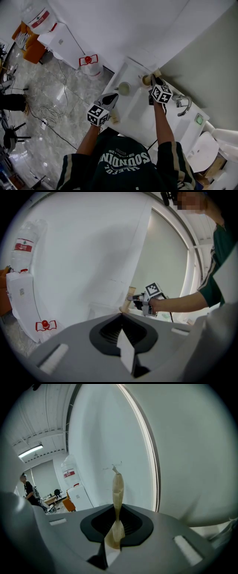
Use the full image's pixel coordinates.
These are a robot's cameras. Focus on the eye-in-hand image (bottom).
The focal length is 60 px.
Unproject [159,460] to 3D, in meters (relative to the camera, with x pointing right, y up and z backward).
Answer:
(0.175, 0.071, -0.211)

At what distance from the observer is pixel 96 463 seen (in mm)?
255

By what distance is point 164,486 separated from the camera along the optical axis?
22.2 cm

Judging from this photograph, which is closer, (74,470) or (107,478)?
(107,478)

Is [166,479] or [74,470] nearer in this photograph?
[166,479]

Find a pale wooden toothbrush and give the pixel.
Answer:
(118, 491)

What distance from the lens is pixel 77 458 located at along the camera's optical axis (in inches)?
23.21

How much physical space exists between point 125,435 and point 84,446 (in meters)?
0.33

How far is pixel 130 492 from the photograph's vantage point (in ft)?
0.53

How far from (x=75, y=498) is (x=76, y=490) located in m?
0.13

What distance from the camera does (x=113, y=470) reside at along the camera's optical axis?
0.18m

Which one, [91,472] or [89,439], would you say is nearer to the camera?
[89,439]

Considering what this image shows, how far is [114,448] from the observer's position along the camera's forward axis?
0.493ft

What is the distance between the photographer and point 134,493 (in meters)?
0.16

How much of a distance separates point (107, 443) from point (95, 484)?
0.29 meters

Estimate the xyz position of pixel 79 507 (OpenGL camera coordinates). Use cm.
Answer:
(-67.7, -53.0, -76.8)

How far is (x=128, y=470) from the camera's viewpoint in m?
0.14

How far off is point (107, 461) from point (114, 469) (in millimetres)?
49
